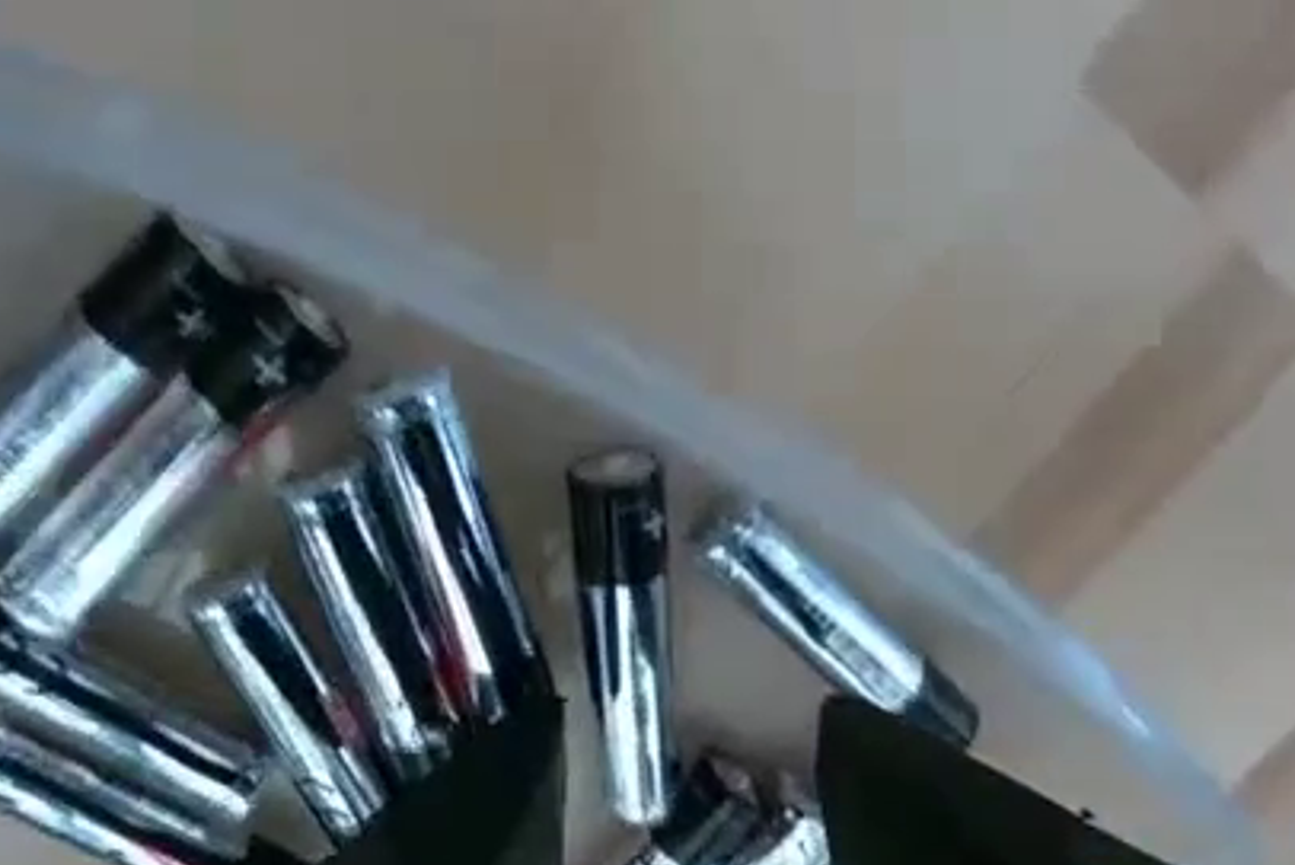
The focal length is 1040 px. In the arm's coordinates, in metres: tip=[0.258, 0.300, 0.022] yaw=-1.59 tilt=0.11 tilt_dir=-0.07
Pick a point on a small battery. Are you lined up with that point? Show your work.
Small battery: pixel (751, 556)
Going straight down, the gripper lands at: (692, 698)
Gap right in the picture ≈ 0.007 m
Gap up in the picture ≈ 0.018 m
Picture right, in the arm's axes = (cos(yaw), sin(yaw)) = (cos(-1.59), sin(-1.59)) = (-0.019, -1.000)
Picture up, in the arm's axes = (-sin(yaw), cos(yaw)) = (1.000, -0.019)
Move = gap right × picture right + gap up × picture up = 0.007 × (-0.019, -1.000) + 0.018 × (1.000, -0.019) = (0.018, -0.007) m
Goal = tip + move = (0.258, 0.300) + (0.018, -0.007) = (0.276, 0.293) m
Length of the move = √(0.018² + (-0.007)²) = 0.019 m
Lined up (within 0.02 m)? 0.019 < 0.02, so yes
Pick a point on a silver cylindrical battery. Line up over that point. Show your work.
Silver cylindrical battery: pixel (333, 525)
Going straight down, the gripper lands at: (692, 698)
Gap right in the picture ≈ -0.038 m
Gap up in the picture ≈ 0.023 m
Picture right, in the arm's axes = (cos(yaw), sin(yaw)) = (cos(-1.59), sin(-1.59)) = (-0.019, -1.000)
Picture up, in the arm's axes = (-sin(yaw), cos(yaw)) = (1.000, -0.019)
Move = gap right × picture right + gap up × picture up = -0.038 × (-0.019, -1.000) + 0.023 × (1.000, -0.019) = (0.024, 0.038) m
Goal = tip + move = (0.258, 0.300) + (0.024, 0.038) = (0.282, 0.338) m
Length of the move = √(0.024² + 0.038²) = 0.045 m
Lined up to begin with (within 0.02 m)? 0.045 ≥ 0.02, so no
